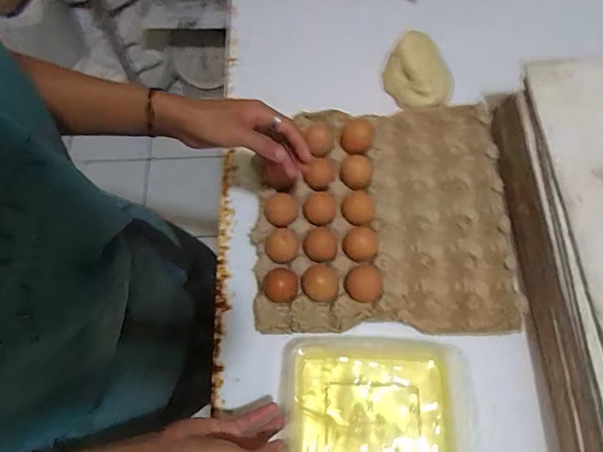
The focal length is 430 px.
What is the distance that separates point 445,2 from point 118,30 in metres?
0.970

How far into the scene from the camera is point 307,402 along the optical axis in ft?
1.704

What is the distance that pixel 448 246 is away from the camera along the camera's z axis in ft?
1.848

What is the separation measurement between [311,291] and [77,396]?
0.256 meters

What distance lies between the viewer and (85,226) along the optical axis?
0.348 metres

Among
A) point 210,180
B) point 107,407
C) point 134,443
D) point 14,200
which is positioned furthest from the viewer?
point 210,180

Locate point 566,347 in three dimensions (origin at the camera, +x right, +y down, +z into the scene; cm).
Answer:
(28.8, 13.3, 46.8)

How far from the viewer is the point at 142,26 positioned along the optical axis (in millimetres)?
1295

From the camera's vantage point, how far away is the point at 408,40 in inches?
24.75

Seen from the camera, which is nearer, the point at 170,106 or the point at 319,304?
the point at 170,106

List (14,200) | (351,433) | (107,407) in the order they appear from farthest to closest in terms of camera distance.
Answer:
(351,433) > (107,407) > (14,200)

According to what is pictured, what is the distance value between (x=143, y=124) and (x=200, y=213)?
1112 mm

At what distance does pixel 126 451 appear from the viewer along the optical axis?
388 millimetres

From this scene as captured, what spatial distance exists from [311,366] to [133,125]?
34.3 cm

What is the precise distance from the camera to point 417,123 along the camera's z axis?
59.9 centimetres

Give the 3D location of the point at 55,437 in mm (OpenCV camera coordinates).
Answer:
(-210, 181, 367)

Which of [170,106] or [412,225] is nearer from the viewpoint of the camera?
[170,106]

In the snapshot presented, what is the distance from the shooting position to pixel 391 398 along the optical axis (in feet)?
1.703

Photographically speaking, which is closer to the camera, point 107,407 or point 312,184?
point 107,407

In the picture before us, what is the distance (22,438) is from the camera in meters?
0.316

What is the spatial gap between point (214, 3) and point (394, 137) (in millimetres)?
946

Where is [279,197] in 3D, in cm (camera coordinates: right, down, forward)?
(-2.9, -3.6, 55.2)

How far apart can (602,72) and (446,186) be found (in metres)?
0.230
